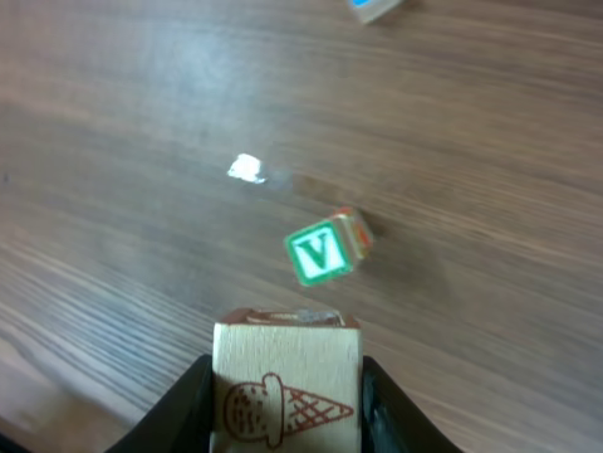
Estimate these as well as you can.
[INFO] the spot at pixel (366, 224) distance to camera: 303 millimeters.
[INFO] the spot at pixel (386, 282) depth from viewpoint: 303 millimeters.
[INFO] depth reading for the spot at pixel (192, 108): 337 millimeters.
